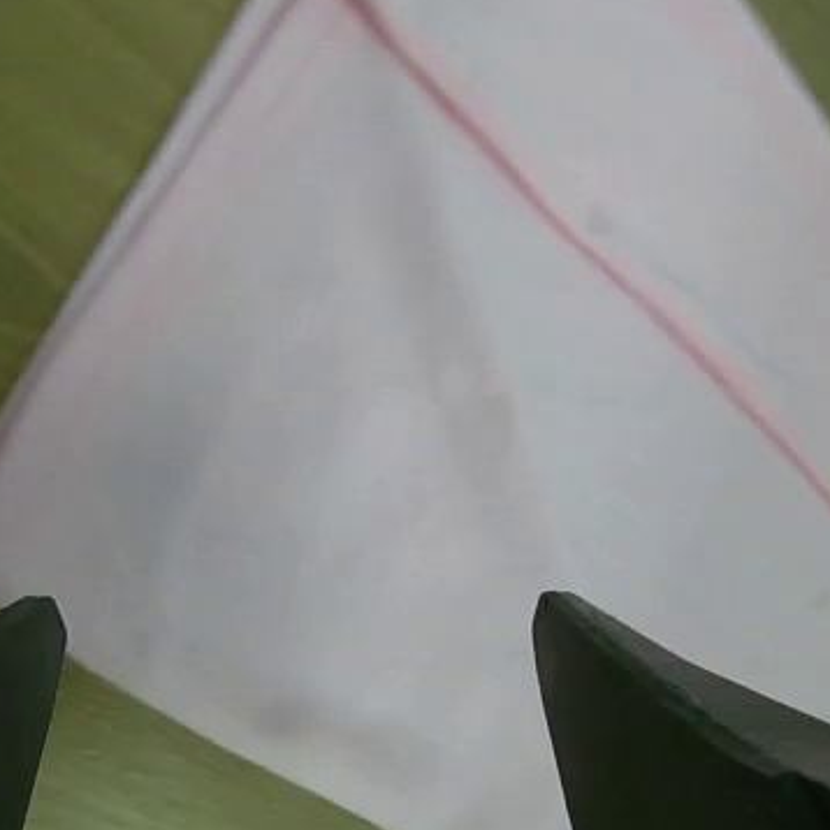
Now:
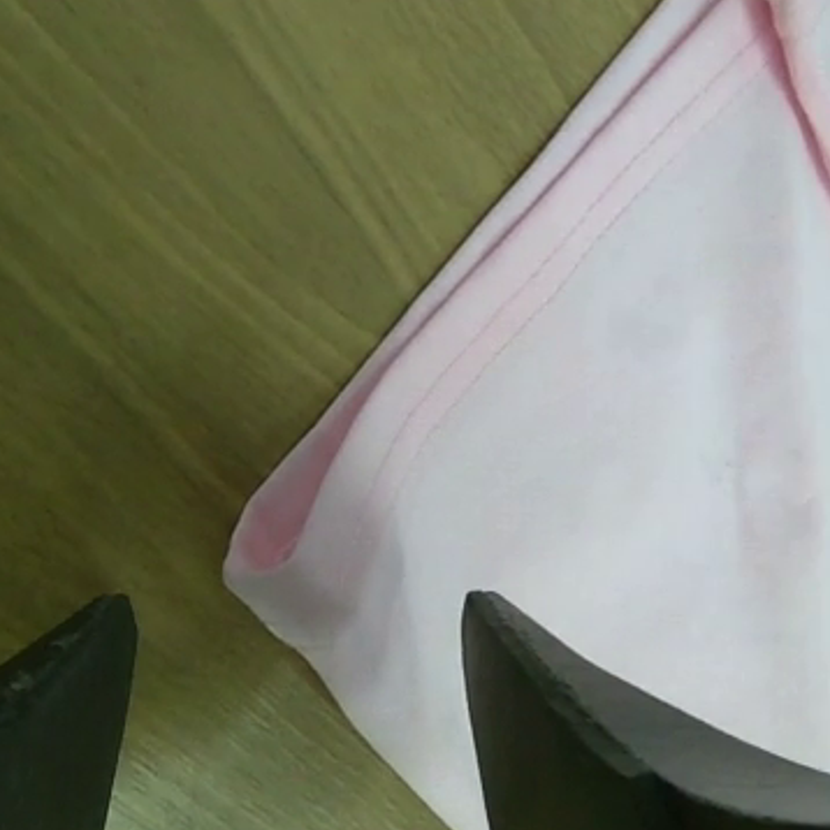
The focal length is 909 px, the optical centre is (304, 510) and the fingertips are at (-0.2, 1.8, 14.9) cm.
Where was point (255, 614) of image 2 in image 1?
out of view
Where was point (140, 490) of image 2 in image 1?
out of view
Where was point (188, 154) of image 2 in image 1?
out of view
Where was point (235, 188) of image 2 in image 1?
out of view
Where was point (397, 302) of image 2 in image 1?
[52, 297]
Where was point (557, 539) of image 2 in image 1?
[265, 471]
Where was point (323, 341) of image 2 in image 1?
out of view
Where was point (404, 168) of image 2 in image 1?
[32, 181]
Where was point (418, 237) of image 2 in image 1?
[59, 237]
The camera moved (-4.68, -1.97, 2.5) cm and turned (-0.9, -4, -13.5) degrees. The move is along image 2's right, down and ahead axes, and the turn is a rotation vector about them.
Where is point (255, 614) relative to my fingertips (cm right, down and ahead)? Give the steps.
In image 1: out of view, so can't triangulate
Estimated depth ≈ 16.8 cm
Right of the camera = (x - centre x) · depth / focal length = (255 - 304) · 16.8 / 909 = -0.9 cm
Down from the camera = (y - centre y) · depth / focal length = (614 - 510) · 16.8 / 909 = 1.9 cm
Offset = (right, down, depth) - fingertips = (-0.9, 1.9, 16.8) - (-0.2, 1.8, 14.9) = (-0.7, 0.1, 1.9) cm
Between the fingers? maybe
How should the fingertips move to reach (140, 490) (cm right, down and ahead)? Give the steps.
In image 1: out of view, so can't triangulate
Estimated depth ≈ 15.7 cm
Right of the camera = (x - centre x) · depth / focal length = (140 - 304) · 15.7 / 909 = -2.8 cm
Down from the camera = (y - centre y) · depth / focal length = (490 - 510) · 15.7 / 909 = -0.3 cm
Offset = (right, down, depth) - fingertips = (-2.8, -0.3, 15.7) - (-0.2, 1.8, 14.9) = (-2.6, -2.1, 0.8) cm
Between the fingers? no
